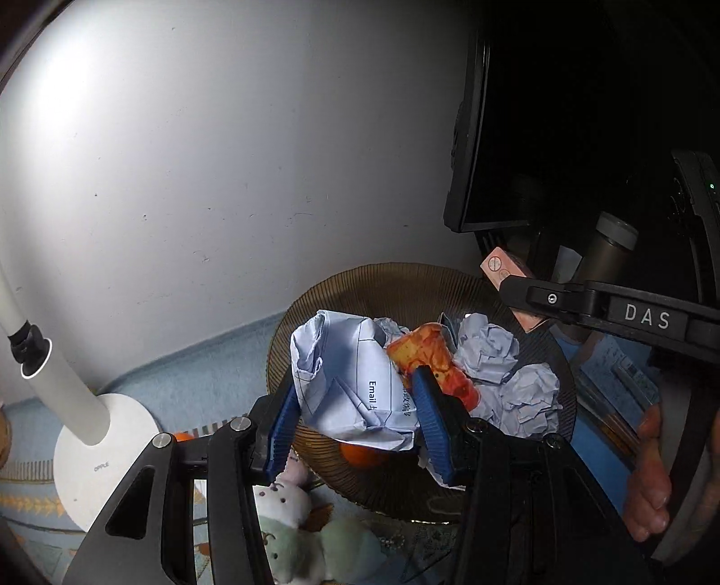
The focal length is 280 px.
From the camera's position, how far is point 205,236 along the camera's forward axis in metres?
0.204

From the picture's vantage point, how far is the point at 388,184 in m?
0.267

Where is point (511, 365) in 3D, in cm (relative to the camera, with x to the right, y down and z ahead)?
(12.6, 5.3, 19.5)

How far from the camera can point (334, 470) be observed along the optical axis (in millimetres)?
154

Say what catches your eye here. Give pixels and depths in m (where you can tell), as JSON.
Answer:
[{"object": "orange wrapper", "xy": [428, 360]}, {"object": "brown wicker basket", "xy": [360, 284], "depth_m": 0.308}, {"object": "crumpled pale-blue paper ball", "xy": [347, 383], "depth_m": 0.112}]

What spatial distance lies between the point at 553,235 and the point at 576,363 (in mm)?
171

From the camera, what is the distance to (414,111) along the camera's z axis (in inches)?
9.02

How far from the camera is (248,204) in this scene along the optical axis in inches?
8.23

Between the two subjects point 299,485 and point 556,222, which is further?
point 556,222

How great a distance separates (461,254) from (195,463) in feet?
1.318

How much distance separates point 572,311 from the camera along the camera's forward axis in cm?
10.0

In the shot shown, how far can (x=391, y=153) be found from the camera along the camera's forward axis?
9.74 inches

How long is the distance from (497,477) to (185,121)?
0.843 ft

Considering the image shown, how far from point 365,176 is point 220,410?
10.42 inches

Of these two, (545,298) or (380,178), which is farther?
(380,178)

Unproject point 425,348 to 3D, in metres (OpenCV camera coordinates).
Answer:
(0.056, 0.039, 0.219)

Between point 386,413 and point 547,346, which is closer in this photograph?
point 386,413

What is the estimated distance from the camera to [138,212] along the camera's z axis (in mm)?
159
